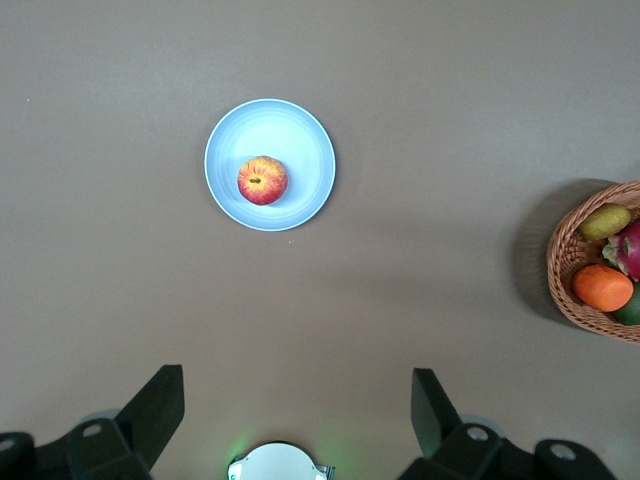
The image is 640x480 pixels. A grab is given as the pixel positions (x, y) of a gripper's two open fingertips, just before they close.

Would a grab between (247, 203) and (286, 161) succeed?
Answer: Yes

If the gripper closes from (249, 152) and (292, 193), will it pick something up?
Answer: Yes

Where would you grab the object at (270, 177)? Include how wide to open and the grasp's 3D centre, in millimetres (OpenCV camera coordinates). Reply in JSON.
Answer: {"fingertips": [[250, 152], [277, 206]], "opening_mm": 89, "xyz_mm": [-89, -97, 584]}

